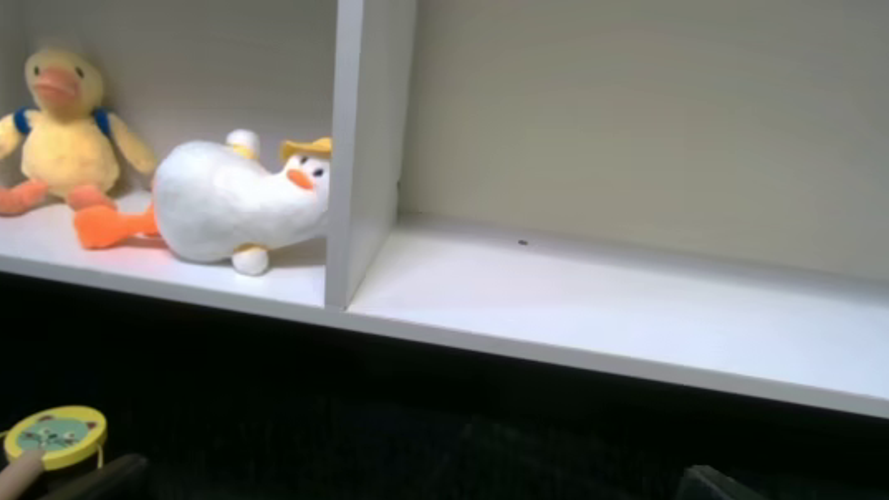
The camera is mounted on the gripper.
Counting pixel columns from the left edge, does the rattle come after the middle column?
no
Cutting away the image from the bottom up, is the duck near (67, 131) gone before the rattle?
no
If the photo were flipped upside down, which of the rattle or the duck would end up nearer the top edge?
the rattle
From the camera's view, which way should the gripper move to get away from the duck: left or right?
right
